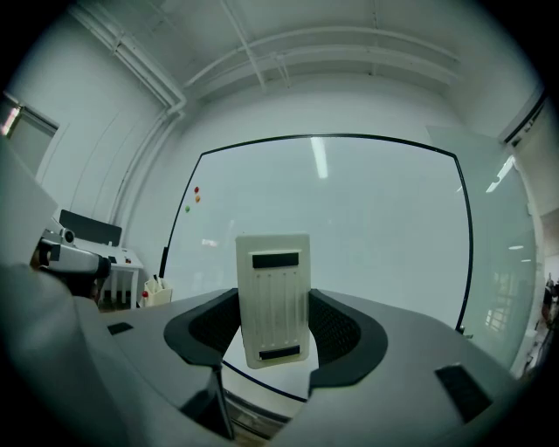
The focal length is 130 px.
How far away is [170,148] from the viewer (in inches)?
58.68

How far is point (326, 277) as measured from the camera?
30.9 centimetres

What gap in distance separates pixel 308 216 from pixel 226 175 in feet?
1.31

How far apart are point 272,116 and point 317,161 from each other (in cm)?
104.0

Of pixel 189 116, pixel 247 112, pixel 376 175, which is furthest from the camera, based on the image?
pixel 189 116

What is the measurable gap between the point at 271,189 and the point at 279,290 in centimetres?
38.1

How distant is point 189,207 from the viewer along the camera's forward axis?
58.0 cm

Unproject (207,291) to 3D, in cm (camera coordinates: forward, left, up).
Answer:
(42.2, 26.0, -24.5)

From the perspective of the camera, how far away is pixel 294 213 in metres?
0.38

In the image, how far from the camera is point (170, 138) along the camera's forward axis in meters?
1.44

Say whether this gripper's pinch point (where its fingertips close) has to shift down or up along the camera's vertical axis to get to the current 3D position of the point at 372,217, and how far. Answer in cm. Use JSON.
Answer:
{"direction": "up", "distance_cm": 7.0}

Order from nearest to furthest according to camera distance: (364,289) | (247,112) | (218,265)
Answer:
(364,289) → (218,265) → (247,112)

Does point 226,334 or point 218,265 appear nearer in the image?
point 226,334

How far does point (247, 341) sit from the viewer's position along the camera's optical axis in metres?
0.08

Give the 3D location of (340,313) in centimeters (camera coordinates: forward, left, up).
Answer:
(5.6, -3.1, -4.6)

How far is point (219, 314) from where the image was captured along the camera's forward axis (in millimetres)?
64

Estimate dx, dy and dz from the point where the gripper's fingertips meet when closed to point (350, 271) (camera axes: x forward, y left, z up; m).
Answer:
(0.185, -0.184, -0.064)

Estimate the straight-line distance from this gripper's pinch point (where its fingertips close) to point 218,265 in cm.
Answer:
39.1

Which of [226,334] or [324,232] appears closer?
[226,334]

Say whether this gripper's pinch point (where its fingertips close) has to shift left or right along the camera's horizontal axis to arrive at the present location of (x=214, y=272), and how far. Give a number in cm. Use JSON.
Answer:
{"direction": "left", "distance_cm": 22.0}

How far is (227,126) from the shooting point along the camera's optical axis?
1226 mm

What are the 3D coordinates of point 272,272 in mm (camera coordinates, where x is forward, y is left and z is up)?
(85, 4, -32)

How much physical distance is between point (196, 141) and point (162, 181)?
0.70 metres

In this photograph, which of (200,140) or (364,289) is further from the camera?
(200,140)

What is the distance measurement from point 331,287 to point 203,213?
544 mm

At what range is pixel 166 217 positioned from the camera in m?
1.12

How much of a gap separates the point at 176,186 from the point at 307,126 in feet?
4.64
